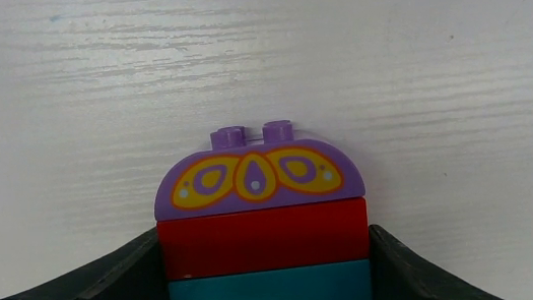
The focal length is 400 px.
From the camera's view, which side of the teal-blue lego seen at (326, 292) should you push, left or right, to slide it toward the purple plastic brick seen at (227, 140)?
right
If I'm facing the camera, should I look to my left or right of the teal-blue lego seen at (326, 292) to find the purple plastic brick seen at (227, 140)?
right
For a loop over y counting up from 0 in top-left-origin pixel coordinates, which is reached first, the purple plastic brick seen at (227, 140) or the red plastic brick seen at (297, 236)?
the purple plastic brick
